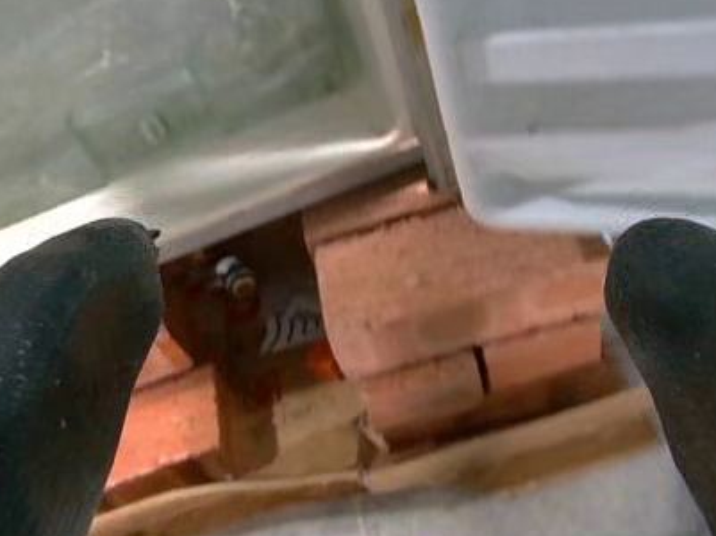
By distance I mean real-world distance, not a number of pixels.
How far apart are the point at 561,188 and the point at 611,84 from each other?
0.068 meters

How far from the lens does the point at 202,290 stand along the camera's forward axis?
76.2 cm

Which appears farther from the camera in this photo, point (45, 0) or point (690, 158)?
point (45, 0)

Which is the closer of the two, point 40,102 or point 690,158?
point 690,158

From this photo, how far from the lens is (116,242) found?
8.6cm

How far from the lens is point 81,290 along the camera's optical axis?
74mm

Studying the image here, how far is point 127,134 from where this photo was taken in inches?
23.39

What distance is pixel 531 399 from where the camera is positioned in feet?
2.011

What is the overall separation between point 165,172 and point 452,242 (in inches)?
9.71

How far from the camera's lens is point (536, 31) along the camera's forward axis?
0.330 m

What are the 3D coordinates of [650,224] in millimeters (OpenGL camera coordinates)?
(39, 6, -98)

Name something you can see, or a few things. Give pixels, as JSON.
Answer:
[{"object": "clear drawer", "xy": [113, 56]}]

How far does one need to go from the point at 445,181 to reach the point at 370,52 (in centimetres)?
10.9

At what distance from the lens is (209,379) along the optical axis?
2.285 feet

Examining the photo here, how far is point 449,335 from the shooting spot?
547 mm

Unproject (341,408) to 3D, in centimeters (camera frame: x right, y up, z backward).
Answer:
(-1.6, -13.4, -71.1)

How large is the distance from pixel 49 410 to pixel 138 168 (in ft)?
1.897

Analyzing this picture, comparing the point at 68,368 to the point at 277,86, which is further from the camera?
the point at 277,86
